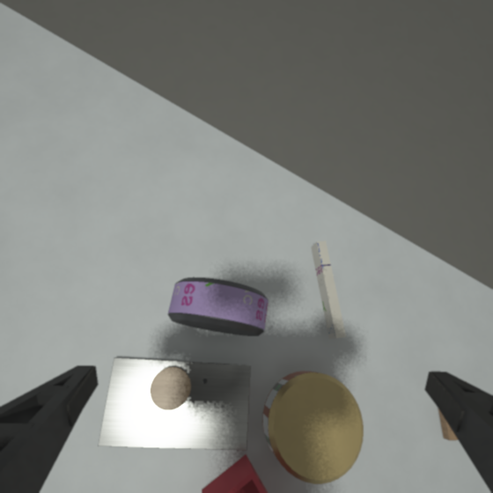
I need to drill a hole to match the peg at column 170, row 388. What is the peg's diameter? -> 35 millimeters
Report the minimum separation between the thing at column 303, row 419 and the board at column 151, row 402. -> 14 millimeters
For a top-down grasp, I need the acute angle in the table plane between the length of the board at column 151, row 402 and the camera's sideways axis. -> 3°
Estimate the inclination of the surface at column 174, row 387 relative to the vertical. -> 90°
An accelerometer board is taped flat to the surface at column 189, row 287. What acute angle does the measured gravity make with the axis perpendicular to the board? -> 40°
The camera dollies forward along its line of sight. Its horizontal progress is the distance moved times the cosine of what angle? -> 70°
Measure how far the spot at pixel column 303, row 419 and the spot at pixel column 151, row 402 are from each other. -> 133 millimeters
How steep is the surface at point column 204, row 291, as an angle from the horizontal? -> 20°
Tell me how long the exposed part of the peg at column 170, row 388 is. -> 8 millimeters
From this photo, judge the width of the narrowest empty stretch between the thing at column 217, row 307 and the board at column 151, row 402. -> 27 millimeters
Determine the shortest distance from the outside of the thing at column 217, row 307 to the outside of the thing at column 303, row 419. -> 48 millimeters
